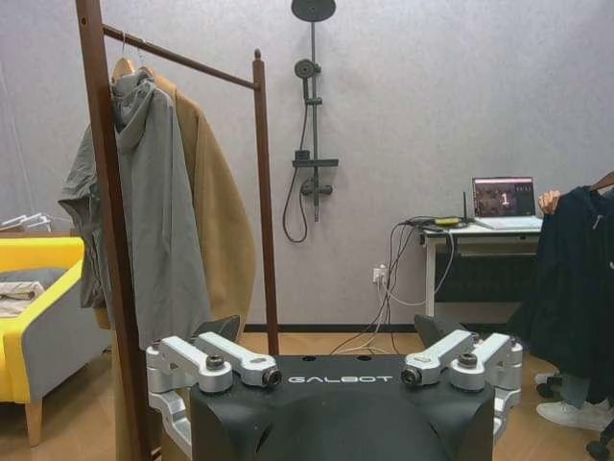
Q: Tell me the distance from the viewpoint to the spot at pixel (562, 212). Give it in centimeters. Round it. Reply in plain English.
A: In this image, the depth of the spot at pixel (562, 212) is roughly 141 cm.
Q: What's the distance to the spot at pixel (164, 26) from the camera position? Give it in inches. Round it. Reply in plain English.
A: The z-distance from the camera to the spot at pixel (164, 26) is 90 in.
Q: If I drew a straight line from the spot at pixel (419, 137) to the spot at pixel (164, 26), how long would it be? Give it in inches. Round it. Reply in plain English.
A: Going straight from the spot at pixel (419, 137) to the spot at pixel (164, 26) covers 67 in.
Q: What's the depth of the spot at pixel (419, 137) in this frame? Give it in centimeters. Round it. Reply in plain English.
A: The estimated depth of the spot at pixel (419, 137) from the camera is 227 cm.
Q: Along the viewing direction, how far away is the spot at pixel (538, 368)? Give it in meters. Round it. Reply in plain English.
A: Looking through the camera, the spot at pixel (538, 368) is about 2.00 m away.
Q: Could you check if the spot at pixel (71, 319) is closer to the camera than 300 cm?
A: yes
